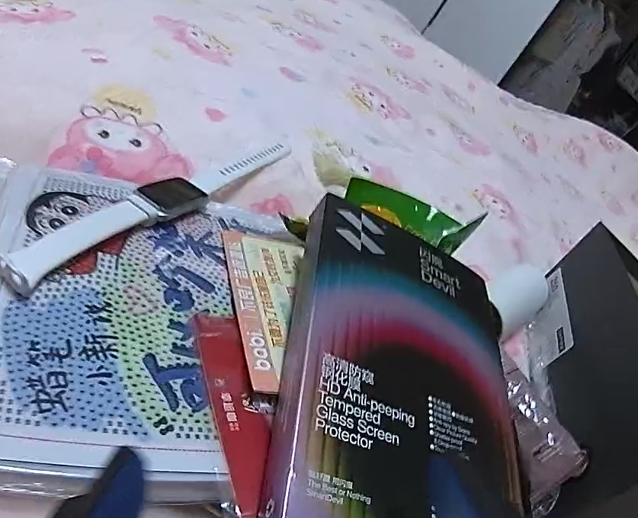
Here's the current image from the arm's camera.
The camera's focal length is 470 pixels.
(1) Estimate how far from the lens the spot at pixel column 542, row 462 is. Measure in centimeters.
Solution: 23.3 centimetres.
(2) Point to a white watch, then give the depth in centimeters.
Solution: column 136, row 215, 20.4 centimetres
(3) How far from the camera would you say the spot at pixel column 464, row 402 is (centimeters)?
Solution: 17.7 centimetres.
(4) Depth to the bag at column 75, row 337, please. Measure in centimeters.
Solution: 14.8 centimetres.
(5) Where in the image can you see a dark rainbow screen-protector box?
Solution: column 395, row 429
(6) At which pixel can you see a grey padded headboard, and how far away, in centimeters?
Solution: I can't spot any grey padded headboard.
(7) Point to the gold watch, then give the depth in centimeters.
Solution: There isn't a gold watch in this view.
